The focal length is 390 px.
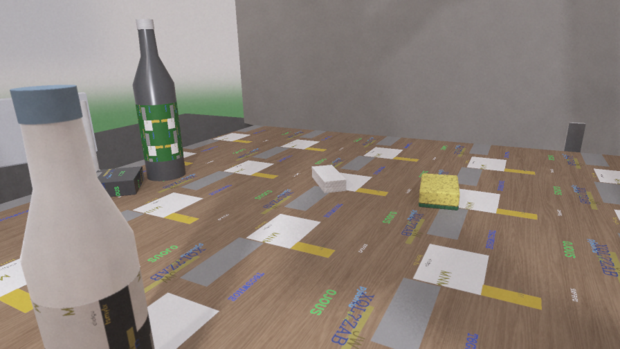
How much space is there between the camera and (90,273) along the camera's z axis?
216 millimetres

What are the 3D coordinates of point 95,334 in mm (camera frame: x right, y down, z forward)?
(-123, 92, 226)

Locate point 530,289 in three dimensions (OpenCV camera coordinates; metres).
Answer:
(0.232, 0.121, 0.414)

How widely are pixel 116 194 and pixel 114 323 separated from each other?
52.7 centimetres

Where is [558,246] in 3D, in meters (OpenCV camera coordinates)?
(0.314, 0.091, 0.497)

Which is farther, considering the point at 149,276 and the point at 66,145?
the point at 149,276

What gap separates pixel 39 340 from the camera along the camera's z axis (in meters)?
0.358

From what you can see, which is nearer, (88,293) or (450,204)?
(88,293)

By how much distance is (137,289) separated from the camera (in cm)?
24.6

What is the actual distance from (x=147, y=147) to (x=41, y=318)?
1.901 feet

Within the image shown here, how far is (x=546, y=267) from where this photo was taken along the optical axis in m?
0.452

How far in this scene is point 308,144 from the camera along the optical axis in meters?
1.043

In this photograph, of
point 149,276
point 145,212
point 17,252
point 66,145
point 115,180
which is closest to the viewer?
point 66,145

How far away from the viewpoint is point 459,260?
47.2 centimetres

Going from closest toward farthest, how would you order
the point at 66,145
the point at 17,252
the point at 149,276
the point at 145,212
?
the point at 66,145 < the point at 149,276 < the point at 17,252 < the point at 145,212

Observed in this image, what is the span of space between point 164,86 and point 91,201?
566 millimetres

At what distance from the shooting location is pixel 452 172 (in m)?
0.788

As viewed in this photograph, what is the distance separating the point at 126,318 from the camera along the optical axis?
23.8cm

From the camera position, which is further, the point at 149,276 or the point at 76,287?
the point at 149,276

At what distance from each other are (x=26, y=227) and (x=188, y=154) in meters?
0.777

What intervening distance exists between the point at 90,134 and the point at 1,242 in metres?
1.067

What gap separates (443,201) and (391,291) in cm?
24.5

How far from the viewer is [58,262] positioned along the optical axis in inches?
8.25
